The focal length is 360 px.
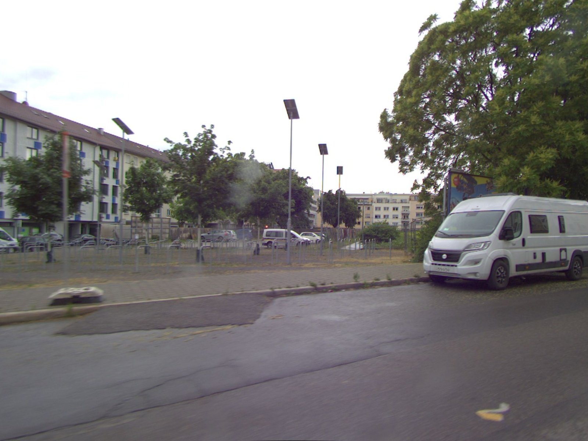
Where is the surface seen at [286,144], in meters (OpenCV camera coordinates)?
(-0.32, -3.08, 15.36)

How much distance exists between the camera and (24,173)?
1744 cm

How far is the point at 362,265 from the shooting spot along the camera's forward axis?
12436 mm

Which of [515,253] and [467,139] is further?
[467,139]

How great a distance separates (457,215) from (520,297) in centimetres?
395

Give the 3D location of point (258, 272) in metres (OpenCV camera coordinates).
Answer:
(-1.06, 1.49, 10.69)

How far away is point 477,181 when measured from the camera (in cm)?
1616

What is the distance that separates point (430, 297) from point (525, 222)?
4.19 metres

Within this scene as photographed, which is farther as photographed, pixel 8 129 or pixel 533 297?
pixel 8 129

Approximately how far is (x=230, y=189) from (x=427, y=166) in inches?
367

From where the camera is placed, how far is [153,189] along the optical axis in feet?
86.6

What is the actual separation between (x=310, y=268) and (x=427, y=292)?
4317 mm

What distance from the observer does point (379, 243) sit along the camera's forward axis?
30.4 meters

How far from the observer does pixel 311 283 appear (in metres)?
8.91

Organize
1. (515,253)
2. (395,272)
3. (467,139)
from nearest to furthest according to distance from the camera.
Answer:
(515,253), (395,272), (467,139)

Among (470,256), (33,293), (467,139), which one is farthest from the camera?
(467,139)

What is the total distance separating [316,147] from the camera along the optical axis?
2264cm

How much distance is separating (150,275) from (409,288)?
7.84 metres

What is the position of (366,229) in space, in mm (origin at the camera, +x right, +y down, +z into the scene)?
(6839, 799, 34194)

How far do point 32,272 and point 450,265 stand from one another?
14337mm

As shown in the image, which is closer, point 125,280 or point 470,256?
point 470,256

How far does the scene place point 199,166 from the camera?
15.7 meters

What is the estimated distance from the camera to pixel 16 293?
785cm
